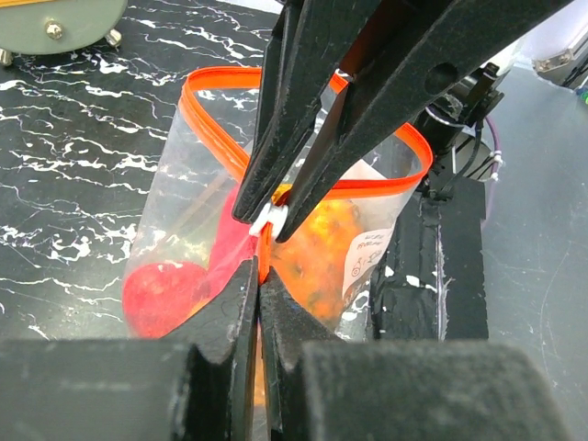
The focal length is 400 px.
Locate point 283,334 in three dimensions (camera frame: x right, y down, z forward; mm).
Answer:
(-2, 24, 82)

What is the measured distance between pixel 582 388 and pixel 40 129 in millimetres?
695

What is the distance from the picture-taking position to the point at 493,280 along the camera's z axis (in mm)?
483

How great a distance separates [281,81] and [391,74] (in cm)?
3.7

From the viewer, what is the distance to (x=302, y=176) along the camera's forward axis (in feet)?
0.47

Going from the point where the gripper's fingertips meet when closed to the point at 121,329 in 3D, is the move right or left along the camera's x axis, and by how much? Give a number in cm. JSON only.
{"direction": "left", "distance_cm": 15.6}

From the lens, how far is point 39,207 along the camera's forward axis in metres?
0.43

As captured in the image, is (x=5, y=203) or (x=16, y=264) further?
(x=5, y=203)

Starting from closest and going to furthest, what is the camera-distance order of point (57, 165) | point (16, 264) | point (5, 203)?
point (16, 264) < point (5, 203) < point (57, 165)

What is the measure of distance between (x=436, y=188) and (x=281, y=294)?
1.531ft

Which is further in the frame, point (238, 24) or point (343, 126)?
point (238, 24)

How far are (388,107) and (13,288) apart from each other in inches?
16.39

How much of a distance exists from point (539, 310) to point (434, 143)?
238mm

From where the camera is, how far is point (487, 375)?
1.32 inches

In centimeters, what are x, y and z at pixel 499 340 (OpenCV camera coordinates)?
(22.1, 13.0, 44.2)

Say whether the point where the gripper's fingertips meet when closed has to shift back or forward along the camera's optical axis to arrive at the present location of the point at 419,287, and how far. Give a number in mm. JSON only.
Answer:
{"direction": "forward", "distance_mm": 315}

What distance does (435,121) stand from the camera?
52.2cm

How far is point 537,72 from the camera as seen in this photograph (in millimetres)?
739

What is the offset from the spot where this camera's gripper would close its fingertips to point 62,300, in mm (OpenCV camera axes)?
(-219, 61, 232)

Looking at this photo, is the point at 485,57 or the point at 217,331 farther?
the point at 485,57

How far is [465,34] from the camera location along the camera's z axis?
0.10 meters

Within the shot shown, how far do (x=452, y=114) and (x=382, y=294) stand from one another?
0.24 m

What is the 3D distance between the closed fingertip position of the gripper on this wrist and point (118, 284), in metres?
0.31

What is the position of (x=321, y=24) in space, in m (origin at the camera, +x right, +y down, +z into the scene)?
(0.007, -0.052, 0.107)

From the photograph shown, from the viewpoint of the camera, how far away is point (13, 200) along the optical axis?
1.404 ft

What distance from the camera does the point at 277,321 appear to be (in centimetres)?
9.1

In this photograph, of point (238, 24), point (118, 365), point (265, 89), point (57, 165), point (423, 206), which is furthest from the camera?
point (238, 24)
